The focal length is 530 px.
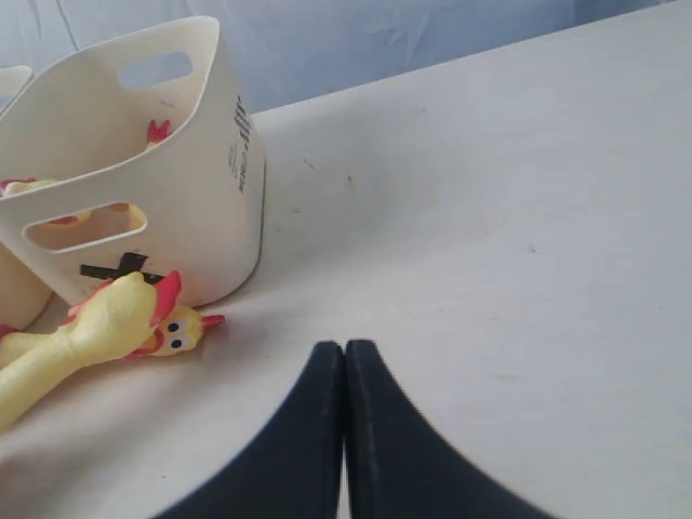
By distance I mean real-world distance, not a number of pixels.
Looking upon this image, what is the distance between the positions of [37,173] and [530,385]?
1.324ft

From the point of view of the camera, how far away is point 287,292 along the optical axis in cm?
40.6

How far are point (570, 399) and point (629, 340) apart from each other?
0.172 ft

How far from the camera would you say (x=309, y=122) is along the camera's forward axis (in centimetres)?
59.1

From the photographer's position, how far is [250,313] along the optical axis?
0.399 m

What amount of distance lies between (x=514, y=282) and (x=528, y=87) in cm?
25.5

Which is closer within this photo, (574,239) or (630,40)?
(574,239)

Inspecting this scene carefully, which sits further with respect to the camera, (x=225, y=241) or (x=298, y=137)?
(x=298, y=137)

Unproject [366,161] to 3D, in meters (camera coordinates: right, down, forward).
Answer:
(0.020, -0.072, 0.507)

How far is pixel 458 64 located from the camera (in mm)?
599

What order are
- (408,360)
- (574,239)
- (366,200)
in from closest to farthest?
(408,360)
(574,239)
(366,200)

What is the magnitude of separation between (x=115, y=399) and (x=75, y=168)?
22.7 centimetres

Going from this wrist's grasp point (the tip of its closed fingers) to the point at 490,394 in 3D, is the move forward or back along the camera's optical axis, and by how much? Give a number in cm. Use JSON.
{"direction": "forward", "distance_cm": 18.4}

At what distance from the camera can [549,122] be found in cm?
47.5

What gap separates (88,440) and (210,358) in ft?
0.299

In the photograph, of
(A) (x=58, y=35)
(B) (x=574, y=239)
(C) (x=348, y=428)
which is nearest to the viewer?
(C) (x=348, y=428)

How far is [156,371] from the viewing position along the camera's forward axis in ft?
1.252

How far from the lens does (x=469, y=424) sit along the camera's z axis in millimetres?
294

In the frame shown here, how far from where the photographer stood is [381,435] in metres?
0.078

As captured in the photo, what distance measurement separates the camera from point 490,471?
0.274m

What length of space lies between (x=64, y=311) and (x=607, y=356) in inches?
16.37

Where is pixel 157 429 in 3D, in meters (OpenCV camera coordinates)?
(-0.120, 0.124, 0.345)

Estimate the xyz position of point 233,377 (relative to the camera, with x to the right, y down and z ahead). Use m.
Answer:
(-0.075, 0.095, 0.360)

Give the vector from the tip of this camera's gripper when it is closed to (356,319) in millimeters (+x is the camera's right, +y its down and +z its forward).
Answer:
(9, 25, 249)

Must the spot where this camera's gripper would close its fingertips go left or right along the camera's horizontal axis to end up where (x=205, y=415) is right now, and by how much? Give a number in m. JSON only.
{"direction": "left", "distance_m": 0.088}

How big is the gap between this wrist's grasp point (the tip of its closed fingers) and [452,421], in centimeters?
20.1

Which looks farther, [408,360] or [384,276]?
[384,276]
